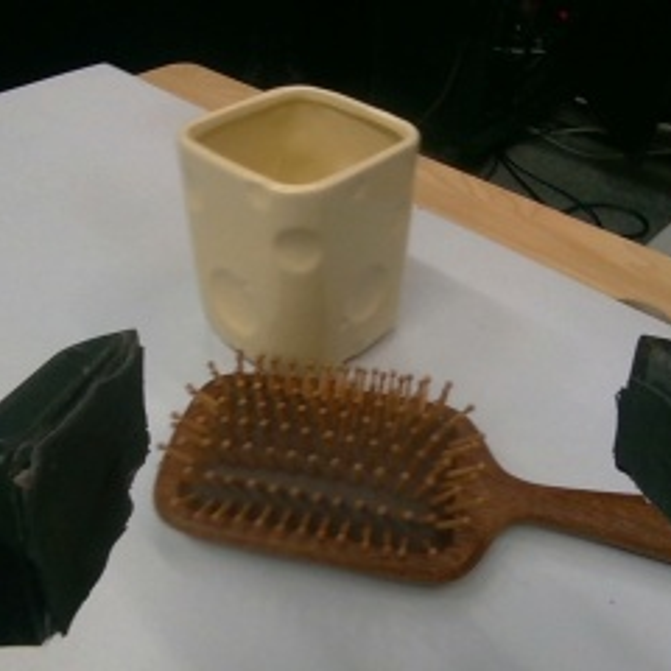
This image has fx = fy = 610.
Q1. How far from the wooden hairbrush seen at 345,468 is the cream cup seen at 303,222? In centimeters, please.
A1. 9.2 cm.

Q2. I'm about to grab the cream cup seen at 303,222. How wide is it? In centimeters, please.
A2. 9.6 cm.

